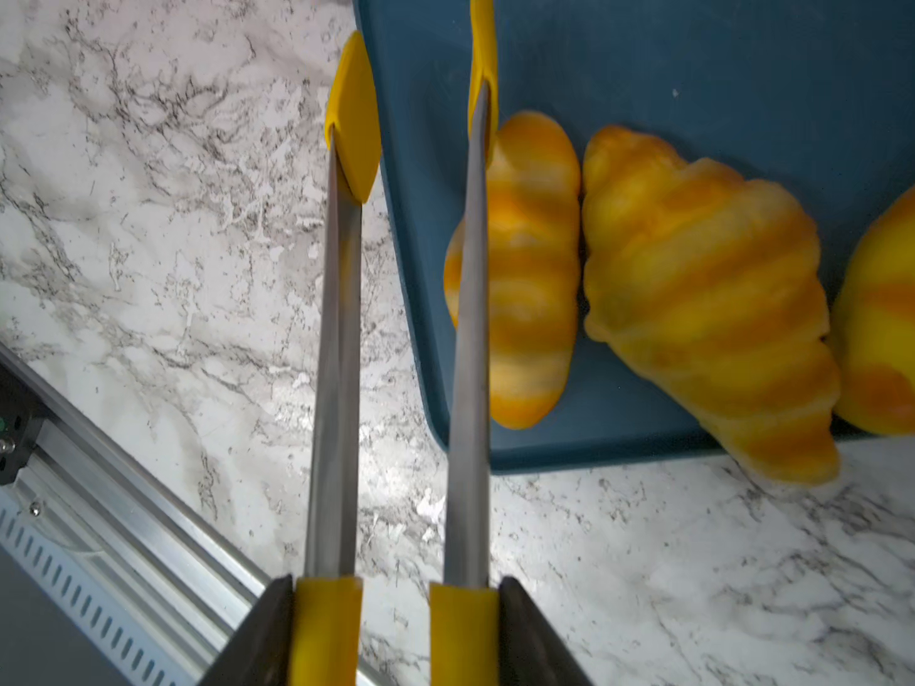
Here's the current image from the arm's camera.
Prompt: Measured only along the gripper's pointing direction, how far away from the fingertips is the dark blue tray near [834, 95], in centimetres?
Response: 14.3 centimetres.

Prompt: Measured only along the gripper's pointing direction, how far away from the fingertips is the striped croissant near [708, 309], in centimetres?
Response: 7.5 centimetres.

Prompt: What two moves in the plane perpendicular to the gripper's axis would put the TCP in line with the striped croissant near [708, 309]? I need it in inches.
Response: 4.2 inches to the right, then 1.6 inches up.

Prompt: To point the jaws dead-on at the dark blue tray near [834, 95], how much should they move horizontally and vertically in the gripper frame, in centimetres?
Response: 18.2 centimetres to the right, then 10.3 centimetres up.

